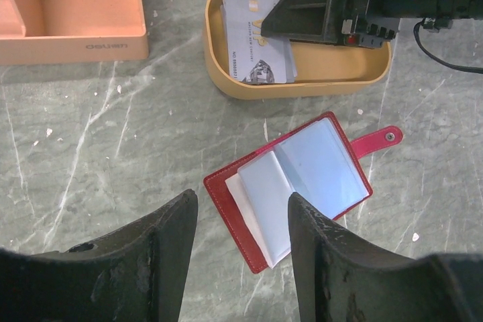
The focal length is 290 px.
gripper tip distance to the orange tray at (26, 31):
20.2 centimeters
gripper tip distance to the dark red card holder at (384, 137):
24.7 centimeters
